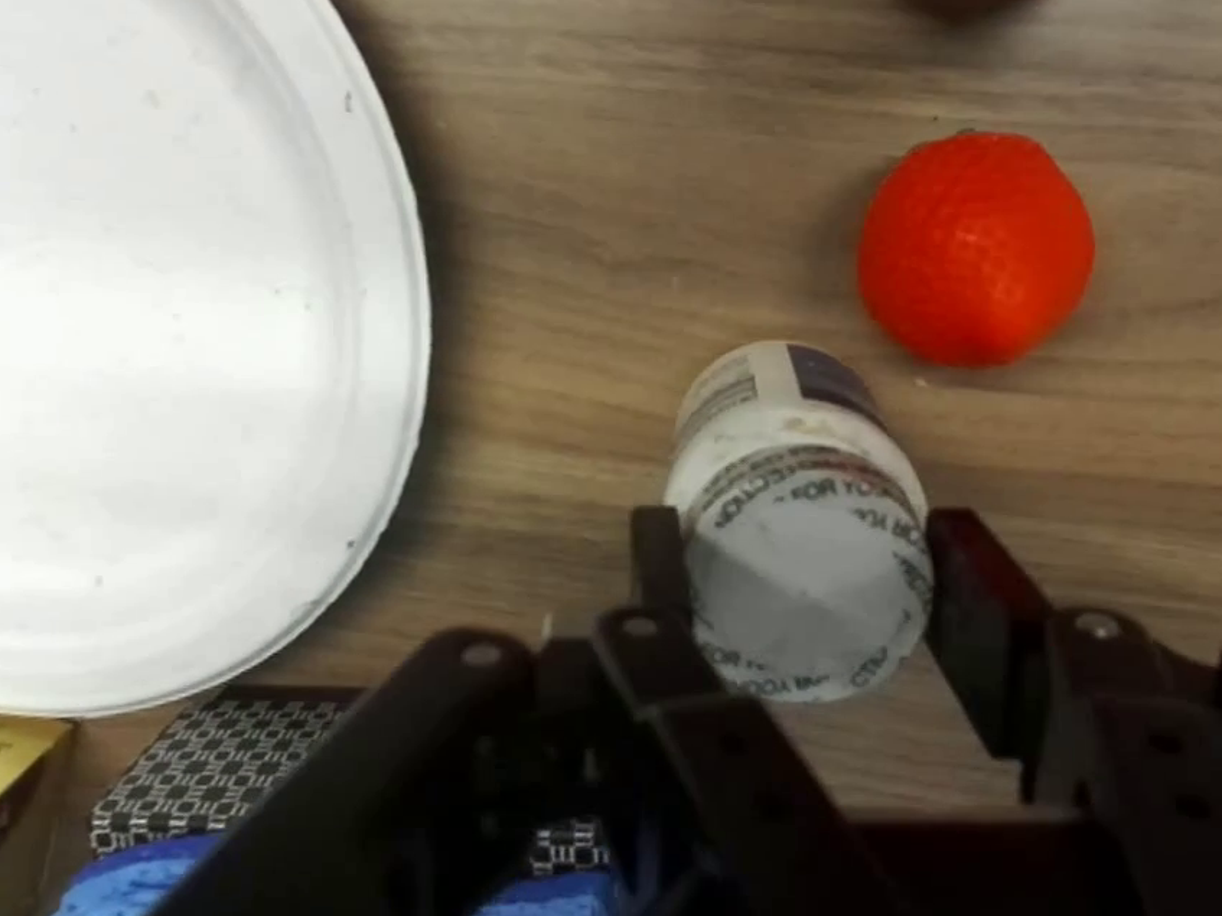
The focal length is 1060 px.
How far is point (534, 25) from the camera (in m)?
0.23
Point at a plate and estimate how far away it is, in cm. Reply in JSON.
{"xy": [20, 309], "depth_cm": 25.6}
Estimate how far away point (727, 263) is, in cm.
23.7
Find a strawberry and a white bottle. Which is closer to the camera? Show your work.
Strawberry: pixel (976, 251), depth: about 18.9 cm
White bottle: pixel (797, 473), depth: about 16.0 cm
Comparison: 16.0 < 18.9
Answer: white bottle
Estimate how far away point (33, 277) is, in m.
0.25
